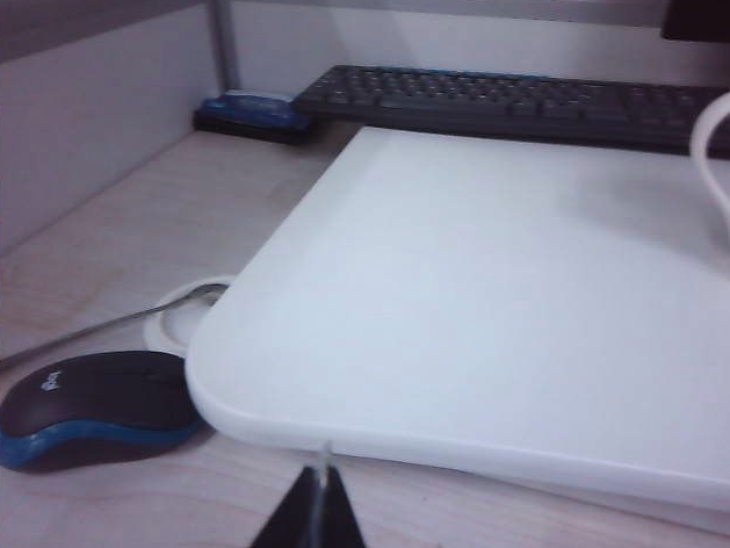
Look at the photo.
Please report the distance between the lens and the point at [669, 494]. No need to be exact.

19 cm

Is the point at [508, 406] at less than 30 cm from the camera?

yes

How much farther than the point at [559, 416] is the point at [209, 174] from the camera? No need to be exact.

31 cm

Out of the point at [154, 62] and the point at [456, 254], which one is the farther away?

the point at [154, 62]

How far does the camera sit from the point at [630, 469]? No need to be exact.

19 cm

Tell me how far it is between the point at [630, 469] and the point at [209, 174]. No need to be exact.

45 cm

